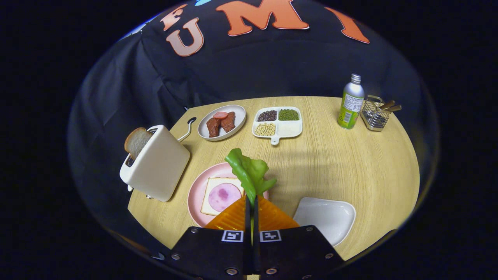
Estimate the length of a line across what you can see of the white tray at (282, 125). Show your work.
Actual span: about 16.3 cm
Edges: (252, 125), (302, 125)
Span in the image = 302 - 252 = 50 px
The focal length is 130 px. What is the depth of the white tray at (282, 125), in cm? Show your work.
Distance from the camera = focal length * actual span / span in the image = 130 * 16.3 / 50 = 42.4 cm
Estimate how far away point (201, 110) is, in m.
0.678
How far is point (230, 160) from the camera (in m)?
0.151
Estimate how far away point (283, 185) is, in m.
0.277
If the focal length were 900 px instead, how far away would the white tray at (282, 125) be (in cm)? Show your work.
Distance from the camera = focal length * actual span / span in the image = 900 * 16.3 / 50 = 293.4 cm
